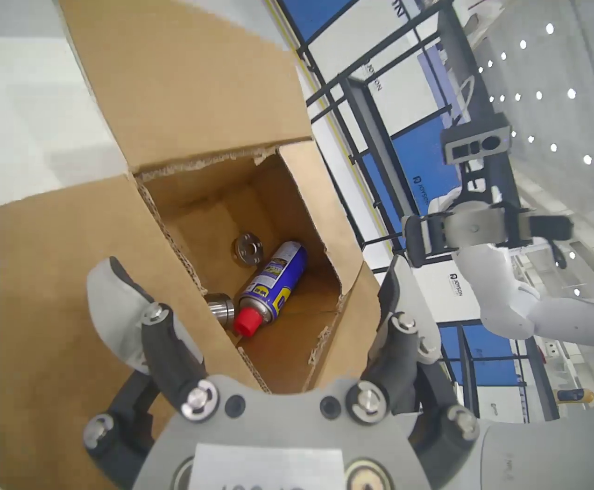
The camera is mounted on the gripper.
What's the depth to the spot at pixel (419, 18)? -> It's about 59.5 cm away.
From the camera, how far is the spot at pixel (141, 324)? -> Its depth is about 6.9 cm.
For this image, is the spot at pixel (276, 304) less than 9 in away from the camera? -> no
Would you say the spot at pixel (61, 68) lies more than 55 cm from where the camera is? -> no
